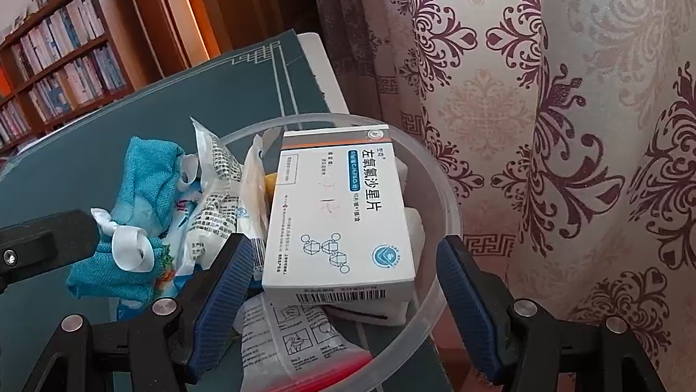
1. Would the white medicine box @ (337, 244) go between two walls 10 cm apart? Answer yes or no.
yes
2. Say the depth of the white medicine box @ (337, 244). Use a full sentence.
Measured from the camera, the white medicine box @ (337, 244) is 14.1 cm away.
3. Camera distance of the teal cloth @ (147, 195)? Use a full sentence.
The range from the camera to the teal cloth @ (147, 195) is 16.4 cm.
